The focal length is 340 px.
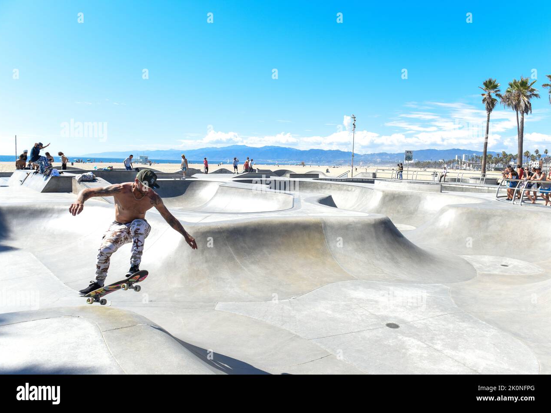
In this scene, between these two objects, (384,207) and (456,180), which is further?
(456,180)

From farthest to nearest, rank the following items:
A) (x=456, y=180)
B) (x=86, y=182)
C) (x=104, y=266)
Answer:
1. (x=456, y=180)
2. (x=86, y=182)
3. (x=104, y=266)

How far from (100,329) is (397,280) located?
7.32 meters

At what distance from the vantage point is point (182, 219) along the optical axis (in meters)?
10.1

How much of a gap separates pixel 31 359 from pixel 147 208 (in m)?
2.28

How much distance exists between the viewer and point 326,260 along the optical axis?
9297 millimetres

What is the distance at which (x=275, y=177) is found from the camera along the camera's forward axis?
31.3 metres

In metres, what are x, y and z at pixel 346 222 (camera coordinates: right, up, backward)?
(2.12, -0.49, -10.30)

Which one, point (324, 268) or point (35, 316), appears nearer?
point (35, 316)

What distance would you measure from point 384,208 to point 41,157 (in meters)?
18.6

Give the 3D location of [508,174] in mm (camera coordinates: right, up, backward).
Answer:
(12800, 1781, -18875)

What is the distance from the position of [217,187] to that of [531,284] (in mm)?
16565

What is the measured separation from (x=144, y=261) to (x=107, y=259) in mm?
3830

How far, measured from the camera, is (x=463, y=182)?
112 ft

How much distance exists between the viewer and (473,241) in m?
12.9

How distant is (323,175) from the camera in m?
39.8

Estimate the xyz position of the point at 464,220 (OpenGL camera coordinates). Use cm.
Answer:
(754, -55, -1366)

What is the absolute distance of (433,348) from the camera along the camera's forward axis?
18.2ft

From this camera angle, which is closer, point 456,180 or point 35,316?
point 35,316

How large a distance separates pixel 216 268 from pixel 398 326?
4.11 m

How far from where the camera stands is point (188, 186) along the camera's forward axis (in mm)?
22813

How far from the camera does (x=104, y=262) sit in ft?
15.2

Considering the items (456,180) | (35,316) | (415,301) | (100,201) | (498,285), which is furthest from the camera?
(456,180)
